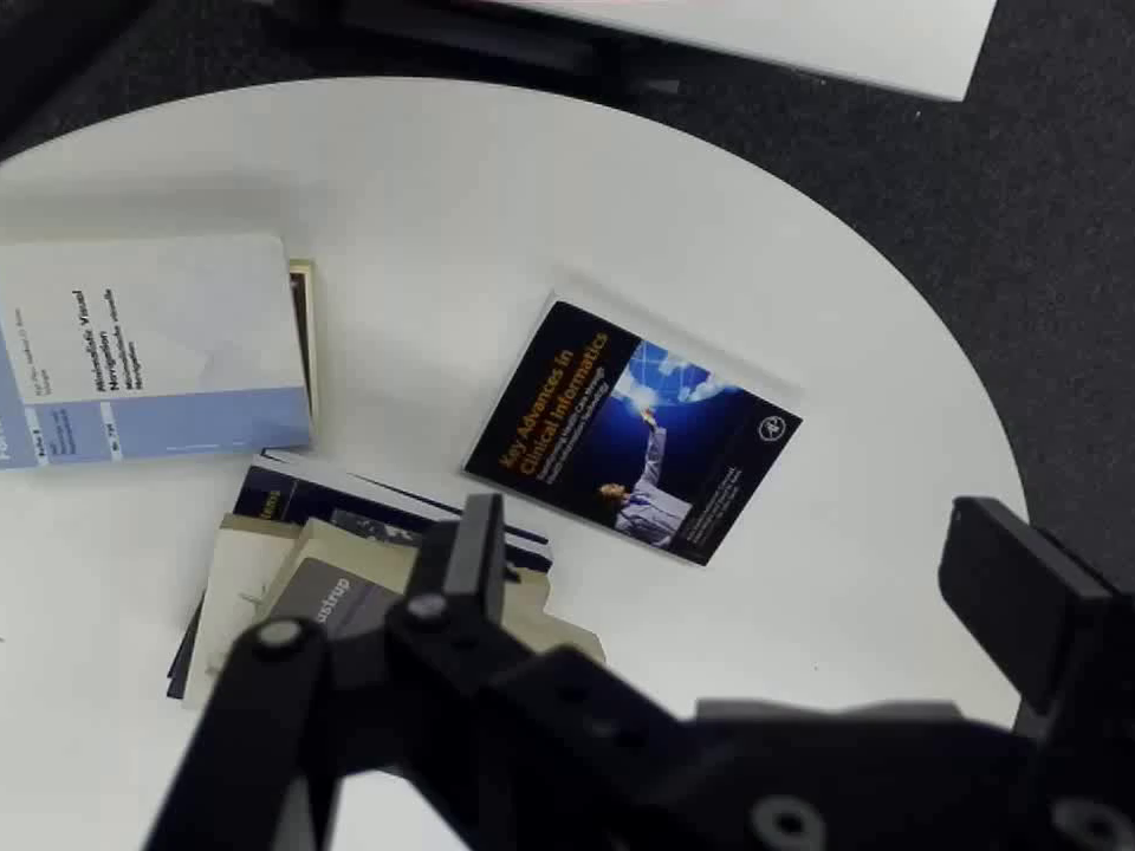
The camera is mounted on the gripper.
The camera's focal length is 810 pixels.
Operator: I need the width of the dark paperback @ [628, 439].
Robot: 153 millimeters.
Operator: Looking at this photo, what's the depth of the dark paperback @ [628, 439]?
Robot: 634 millimeters.
